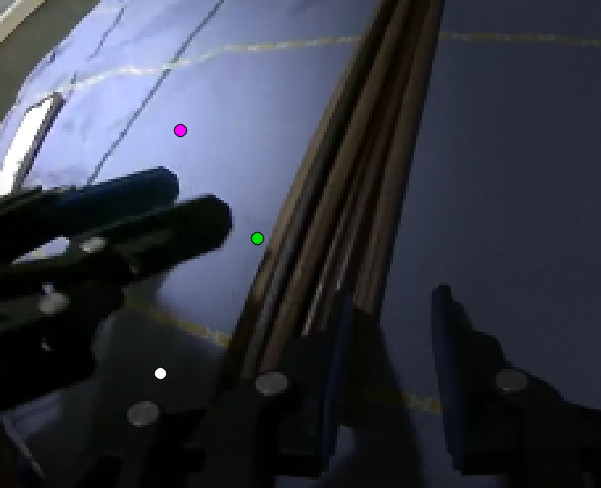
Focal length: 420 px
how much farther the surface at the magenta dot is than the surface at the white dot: 61 mm.
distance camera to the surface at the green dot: 169 mm.
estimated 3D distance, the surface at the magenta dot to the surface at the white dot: 131 mm.
